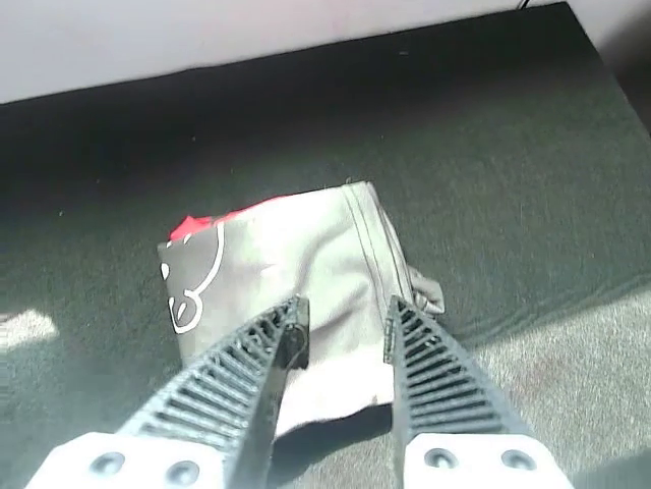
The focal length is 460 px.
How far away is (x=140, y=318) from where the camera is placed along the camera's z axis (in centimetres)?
35.2

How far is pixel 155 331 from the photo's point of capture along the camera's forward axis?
13.73 inches

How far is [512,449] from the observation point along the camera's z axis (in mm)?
76

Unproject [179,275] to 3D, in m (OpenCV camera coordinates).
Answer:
(-0.102, 0.027, 0.331)

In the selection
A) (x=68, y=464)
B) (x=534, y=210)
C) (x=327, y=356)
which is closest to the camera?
(x=68, y=464)

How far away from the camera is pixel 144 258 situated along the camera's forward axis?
14.53 inches

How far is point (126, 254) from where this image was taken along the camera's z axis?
370 millimetres

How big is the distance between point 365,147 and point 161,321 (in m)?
0.225

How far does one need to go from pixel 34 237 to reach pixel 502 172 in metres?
0.396

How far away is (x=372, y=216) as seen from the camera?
328 millimetres

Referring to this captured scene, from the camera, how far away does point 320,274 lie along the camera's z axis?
0.316 m

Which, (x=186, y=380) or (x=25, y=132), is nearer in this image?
(x=186, y=380)

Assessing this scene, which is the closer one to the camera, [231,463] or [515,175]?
[231,463]

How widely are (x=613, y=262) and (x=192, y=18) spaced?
1.335 ft

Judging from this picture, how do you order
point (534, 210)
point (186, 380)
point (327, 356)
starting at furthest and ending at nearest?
point (534, 210) → point (327, 356) → point (186, 380)

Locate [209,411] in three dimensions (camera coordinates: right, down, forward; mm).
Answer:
(-22, 33, 90)

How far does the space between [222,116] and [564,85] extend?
1.074ft

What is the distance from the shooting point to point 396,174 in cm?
40.6

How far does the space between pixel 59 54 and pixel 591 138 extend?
475 millimetres

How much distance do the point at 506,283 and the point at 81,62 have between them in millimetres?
405

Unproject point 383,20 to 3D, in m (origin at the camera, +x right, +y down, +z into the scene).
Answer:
(0.061, -0.211, 0.452)

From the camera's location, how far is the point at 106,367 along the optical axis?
0.338 meters

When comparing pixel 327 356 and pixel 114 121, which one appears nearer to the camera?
pixel 327 356
